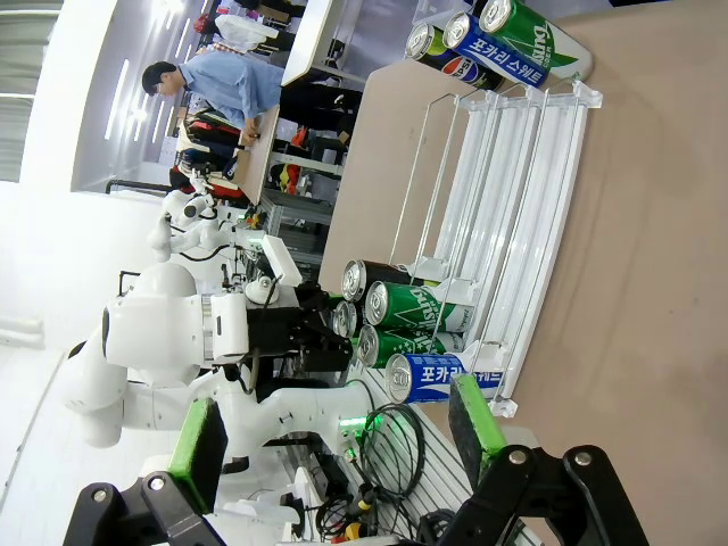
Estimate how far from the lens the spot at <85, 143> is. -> 139.9 in
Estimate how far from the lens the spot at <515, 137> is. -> 19.0 in
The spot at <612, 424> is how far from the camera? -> 12.9 in
